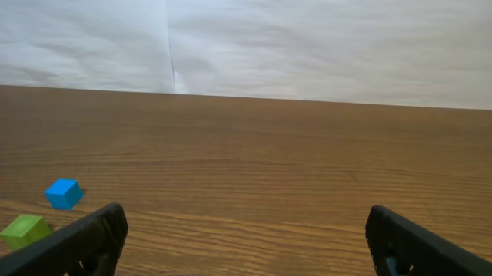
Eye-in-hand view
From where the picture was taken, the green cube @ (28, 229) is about 0.261 m away.
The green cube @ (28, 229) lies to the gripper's left.
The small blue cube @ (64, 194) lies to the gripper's left.
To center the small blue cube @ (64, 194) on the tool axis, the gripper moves 0.226 m left and 0.131 m down.
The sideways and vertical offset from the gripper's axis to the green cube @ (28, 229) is 0.229 m left and 0.132 m down.
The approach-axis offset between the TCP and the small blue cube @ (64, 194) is 0.162 m.
